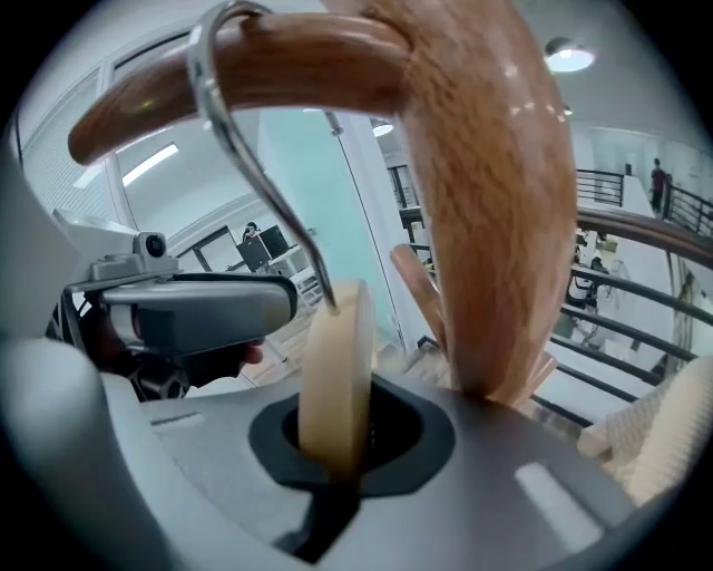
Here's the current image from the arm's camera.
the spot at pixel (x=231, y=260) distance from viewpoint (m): 2.90
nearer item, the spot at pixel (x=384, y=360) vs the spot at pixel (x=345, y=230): spot at pixel (x=345, y=230)
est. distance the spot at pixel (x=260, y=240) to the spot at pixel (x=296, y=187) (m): 1.36
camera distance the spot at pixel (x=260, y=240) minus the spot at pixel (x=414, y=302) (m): 1.21
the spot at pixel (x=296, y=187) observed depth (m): 1.34
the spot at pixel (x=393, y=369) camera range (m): 1.21
